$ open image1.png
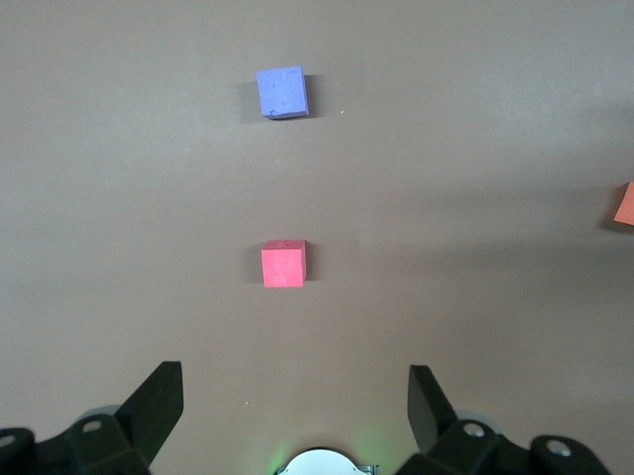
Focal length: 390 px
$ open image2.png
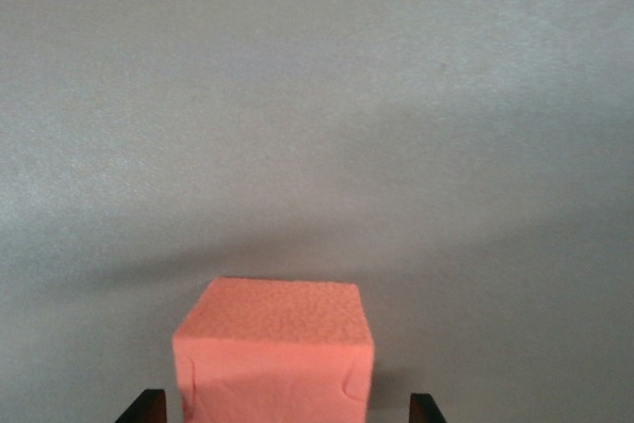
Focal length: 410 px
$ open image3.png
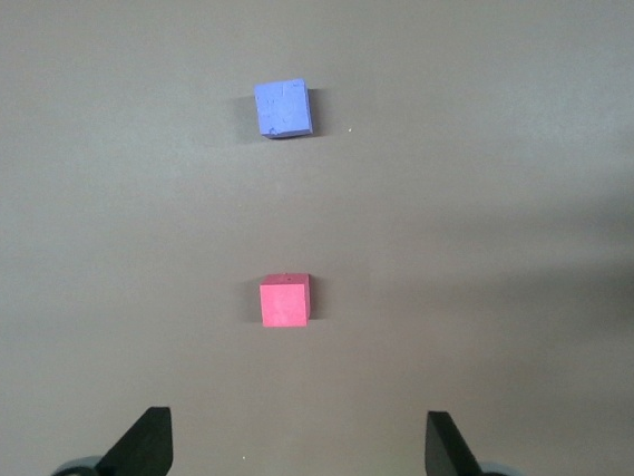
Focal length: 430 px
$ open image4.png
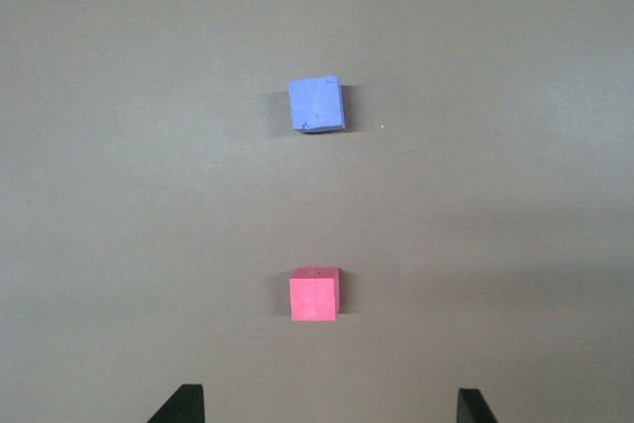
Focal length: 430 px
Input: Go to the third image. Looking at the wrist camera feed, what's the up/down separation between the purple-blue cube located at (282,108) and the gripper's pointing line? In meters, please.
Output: Approximately 0.228 m up.
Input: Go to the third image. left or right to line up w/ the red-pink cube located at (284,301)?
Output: For the red-pink cube located at (284,301), it's left.
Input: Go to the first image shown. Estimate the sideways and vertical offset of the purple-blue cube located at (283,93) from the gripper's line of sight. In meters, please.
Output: Move 0.040 m to the left and 0.231 m up to align with the purple-blue cube located at (283,93).
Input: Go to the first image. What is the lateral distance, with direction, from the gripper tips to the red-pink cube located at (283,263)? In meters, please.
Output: 0.045 m to the left to line up with the red-pink cube located at (283,263).
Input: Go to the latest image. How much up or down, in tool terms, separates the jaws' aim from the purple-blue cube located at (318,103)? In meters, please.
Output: 0.209 m up.
